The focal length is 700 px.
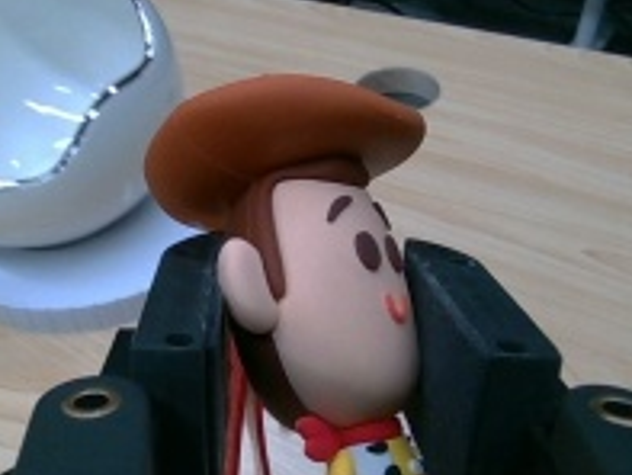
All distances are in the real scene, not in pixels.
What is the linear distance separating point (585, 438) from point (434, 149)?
1.038ft

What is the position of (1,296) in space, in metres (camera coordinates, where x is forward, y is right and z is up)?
(0.289, -0.135, -0.025)

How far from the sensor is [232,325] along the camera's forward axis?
95 millimetres

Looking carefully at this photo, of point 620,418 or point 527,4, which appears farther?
point 527,4

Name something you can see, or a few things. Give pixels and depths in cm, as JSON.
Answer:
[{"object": "cowboy toy", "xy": [325, 322], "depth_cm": 8.9}]

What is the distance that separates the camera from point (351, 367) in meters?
0.09

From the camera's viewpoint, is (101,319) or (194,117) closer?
(194,117)

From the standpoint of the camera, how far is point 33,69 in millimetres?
348

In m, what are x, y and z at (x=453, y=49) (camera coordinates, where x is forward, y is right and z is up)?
(0.447, 0.084, 0.116)

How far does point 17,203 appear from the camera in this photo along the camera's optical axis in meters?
0.26

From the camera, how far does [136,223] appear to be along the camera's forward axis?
320 millimetres

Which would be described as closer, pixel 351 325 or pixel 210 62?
pixel 351 325

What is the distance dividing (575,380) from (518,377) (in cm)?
21.0

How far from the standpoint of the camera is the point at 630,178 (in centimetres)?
35.0

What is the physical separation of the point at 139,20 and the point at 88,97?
8.0 cm

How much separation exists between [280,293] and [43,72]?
305 millimetres

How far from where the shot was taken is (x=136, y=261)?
30.1cm

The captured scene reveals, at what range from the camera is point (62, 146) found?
32.8 centimetres
